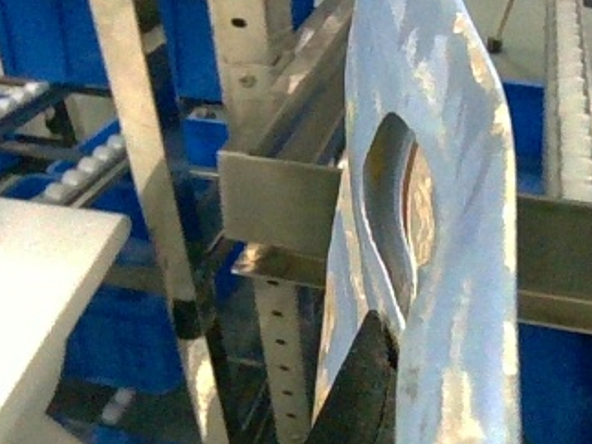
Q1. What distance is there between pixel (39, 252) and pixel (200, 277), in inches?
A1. Around 6.2 inches.

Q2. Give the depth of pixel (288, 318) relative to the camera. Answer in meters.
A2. Around 0.785 meters.

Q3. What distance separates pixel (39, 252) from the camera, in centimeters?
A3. Around 66.5 centimeters.

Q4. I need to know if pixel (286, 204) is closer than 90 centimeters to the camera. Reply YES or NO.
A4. YES.

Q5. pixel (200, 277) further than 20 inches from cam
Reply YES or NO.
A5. YES.

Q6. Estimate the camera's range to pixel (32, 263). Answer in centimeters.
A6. Around 65.4 centimeters.

